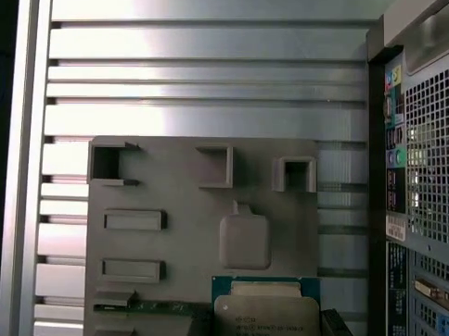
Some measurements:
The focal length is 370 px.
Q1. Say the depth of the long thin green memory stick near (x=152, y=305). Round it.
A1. 34 cm

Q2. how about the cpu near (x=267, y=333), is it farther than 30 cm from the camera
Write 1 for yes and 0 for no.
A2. 0

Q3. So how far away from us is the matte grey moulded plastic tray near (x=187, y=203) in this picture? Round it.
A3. 34 cm

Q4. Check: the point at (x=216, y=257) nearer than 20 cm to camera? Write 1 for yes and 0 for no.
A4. 0

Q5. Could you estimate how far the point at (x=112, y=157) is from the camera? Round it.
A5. 34 cm

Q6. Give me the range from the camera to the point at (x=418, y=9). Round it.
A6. 24 cm

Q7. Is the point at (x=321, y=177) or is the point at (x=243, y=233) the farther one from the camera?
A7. the point at (x=321, y=177)

